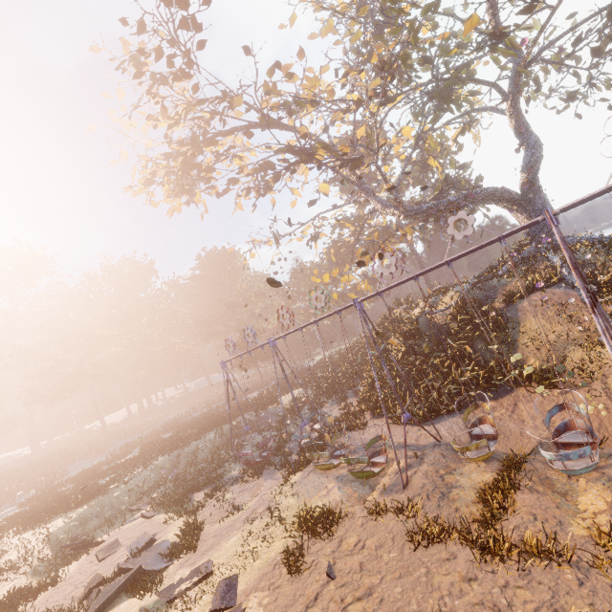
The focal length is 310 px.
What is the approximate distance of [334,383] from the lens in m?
27.6

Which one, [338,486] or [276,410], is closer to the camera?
[338,486]

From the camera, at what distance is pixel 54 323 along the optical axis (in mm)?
59156

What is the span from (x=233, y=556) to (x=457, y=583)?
22.9 feet

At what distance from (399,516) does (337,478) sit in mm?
4558

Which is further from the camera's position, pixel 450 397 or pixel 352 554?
pixel 450 397

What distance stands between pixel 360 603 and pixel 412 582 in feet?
3.92

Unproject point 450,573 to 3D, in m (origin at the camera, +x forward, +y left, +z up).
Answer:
(6.32, -2.99, -5.52)

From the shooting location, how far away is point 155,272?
7131cm

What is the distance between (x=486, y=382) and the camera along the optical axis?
531 inches

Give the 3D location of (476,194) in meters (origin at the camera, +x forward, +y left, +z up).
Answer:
(19.28, -10.76, 7.02)

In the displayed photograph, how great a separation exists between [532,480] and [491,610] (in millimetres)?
3841

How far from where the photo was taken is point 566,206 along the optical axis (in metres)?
6.73

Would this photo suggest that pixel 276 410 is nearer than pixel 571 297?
No

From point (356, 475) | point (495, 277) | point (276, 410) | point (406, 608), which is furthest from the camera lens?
point (276, 410)

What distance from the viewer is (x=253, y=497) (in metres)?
13.9

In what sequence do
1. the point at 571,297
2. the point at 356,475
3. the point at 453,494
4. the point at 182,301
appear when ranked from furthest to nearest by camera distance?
the point at 182,301, the point at 571,297, the point at 356,475, the point at 453,494

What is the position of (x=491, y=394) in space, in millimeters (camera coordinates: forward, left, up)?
(13383, -8092, -3868)

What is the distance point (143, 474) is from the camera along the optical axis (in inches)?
855

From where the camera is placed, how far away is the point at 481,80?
19.2 metres

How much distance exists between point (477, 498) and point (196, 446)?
2090cm

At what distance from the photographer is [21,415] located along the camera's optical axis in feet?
185

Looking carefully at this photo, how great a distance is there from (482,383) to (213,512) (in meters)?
13.2
